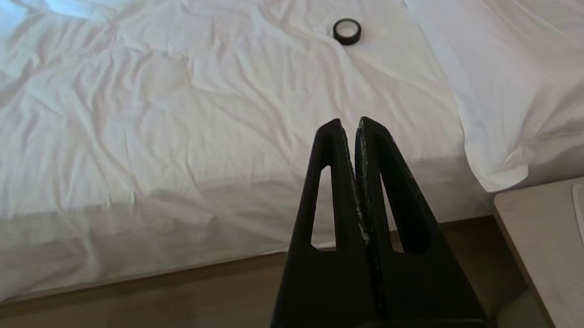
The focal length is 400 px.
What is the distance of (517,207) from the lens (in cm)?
64.5

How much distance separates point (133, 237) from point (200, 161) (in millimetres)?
175

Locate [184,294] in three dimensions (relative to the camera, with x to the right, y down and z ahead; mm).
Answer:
(-281, 342, 1099)

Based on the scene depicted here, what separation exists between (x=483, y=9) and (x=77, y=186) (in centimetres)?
73.5

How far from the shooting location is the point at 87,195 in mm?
632

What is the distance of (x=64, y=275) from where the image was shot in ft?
2.46

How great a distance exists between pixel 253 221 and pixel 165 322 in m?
0.56

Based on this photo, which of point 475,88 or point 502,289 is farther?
point 502,289

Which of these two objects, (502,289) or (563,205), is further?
(502,289)

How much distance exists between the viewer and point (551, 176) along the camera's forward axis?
700mm

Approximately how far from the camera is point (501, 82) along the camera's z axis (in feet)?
1.99

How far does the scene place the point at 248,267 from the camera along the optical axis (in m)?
1.12

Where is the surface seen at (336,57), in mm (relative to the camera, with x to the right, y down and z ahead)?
(84, -202, 749)

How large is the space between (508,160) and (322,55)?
376 mm

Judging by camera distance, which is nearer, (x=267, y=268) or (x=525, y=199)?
(x=525, y=199)

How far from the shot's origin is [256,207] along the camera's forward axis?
26.53 inches

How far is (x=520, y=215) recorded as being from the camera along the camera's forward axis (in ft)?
2.10

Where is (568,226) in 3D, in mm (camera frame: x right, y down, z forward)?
(446, 102, 617)

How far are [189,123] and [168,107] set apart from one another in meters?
0.05

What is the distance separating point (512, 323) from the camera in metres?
0.89

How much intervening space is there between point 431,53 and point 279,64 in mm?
291
